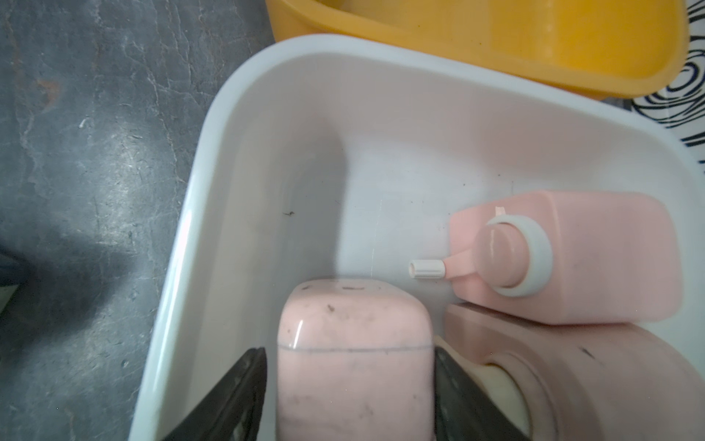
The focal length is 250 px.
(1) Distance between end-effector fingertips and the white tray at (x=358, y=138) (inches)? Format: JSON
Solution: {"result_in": 4.5}
